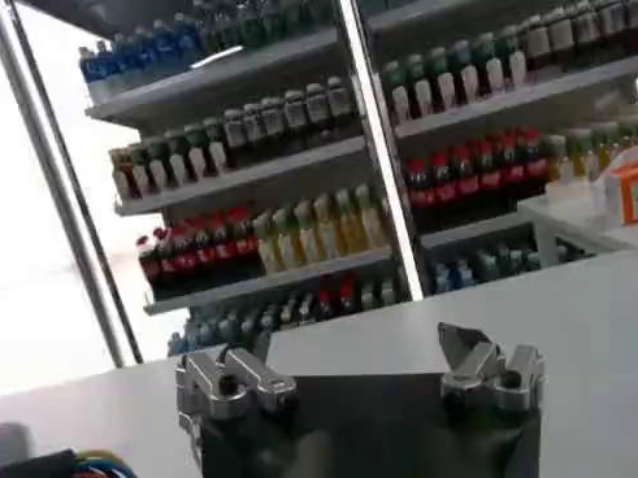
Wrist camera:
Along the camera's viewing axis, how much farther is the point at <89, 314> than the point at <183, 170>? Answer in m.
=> 0.84
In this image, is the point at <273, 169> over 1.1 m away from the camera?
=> Yes
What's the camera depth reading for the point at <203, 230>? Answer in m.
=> 1.50
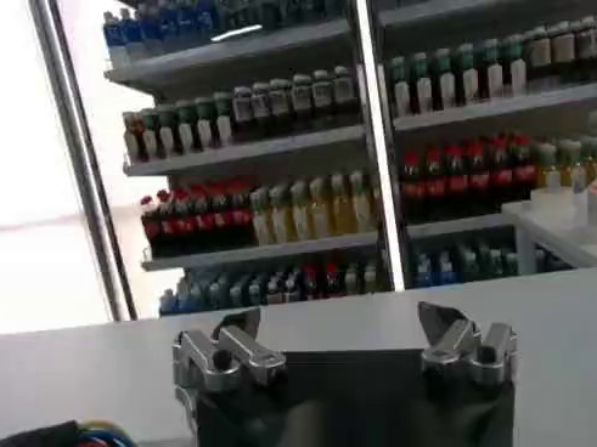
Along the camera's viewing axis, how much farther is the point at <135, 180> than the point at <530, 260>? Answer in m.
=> 1.12
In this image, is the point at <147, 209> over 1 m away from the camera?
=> Yes
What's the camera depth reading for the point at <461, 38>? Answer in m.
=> 1.44
